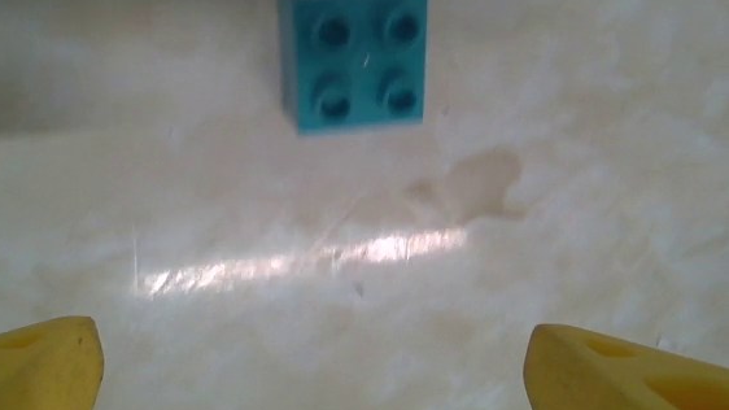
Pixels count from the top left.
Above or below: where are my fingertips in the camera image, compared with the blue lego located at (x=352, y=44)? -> Below.
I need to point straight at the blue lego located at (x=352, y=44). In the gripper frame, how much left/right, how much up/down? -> 8 mm right and 45 mm up.
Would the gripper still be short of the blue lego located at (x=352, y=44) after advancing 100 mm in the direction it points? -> No.
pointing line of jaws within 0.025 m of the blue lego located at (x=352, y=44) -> No.
